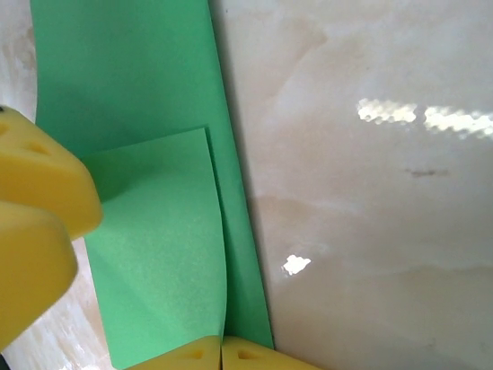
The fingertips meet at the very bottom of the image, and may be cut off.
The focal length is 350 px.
1. How far must the jaws travel forward to reach the level of the green paper at 129,71?
3.2 centimeters.
2. Where does the green paper at 129,71 sit laterally compared with the fingertips?
Left: 2.5 centimeters.
